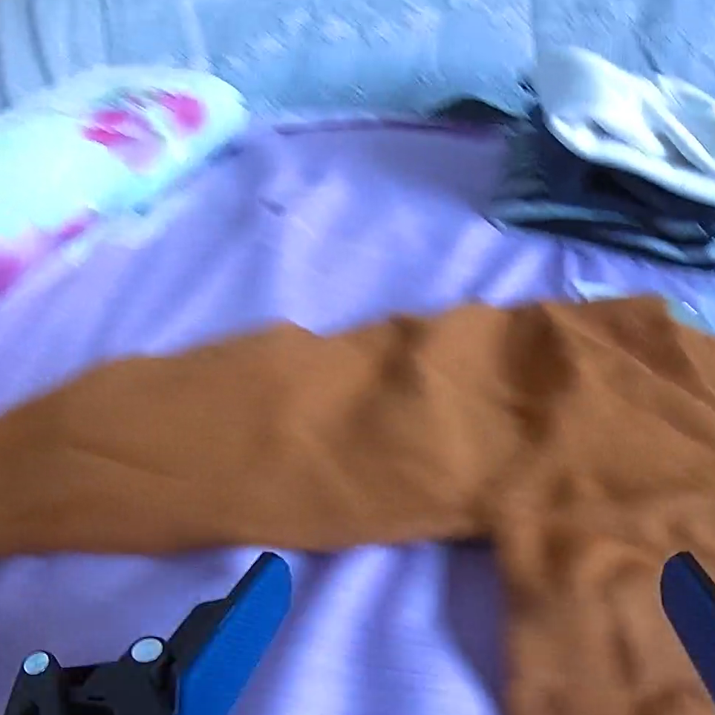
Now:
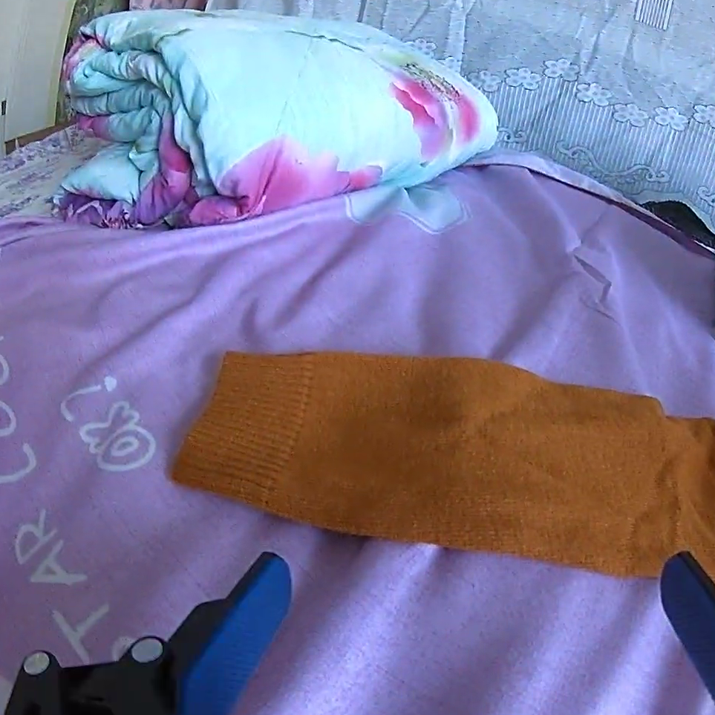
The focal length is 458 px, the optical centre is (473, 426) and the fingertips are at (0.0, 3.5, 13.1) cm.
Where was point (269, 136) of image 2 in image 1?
out of view
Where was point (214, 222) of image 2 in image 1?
out of view
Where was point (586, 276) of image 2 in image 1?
[266, 215]
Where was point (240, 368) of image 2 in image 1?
out of view
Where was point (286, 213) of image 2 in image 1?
[18, 288]
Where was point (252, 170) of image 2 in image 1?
out of view
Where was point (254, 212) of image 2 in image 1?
out of view
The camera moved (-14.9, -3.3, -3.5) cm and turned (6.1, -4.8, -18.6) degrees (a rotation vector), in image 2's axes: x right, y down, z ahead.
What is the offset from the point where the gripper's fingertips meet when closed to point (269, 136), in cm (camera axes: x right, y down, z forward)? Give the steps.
In image 1: out of view, so can't triangulate
Depth by eye ≈ 21.4 cm
Right of the camera ≈ -12.3 cm
Down from the camera ≈ -17.4 cm
Offset = (right, down, depth) − fingertips = (-12.3, -17.4, 21.4) − (0.0, 3.5, 13.1) = (-12.3, -20.9, 8.3) cm
Is that point where the fingertips would close? no
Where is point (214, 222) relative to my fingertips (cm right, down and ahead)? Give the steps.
In image 1: out of view, so can't triangulate
Depth by eye ≈ 23.5 cm
Right of the camera ≈ -16.5 cm
Down from the camera ≈ -13.0 cm
Offset = (right, down, depth) − fingertips = (-16.5, -13.0, 23.5) − (0.0, 3.5, 13.1) = (-16.5, -16.5, 10.4) cm
Is that point where the fingertips would close? no
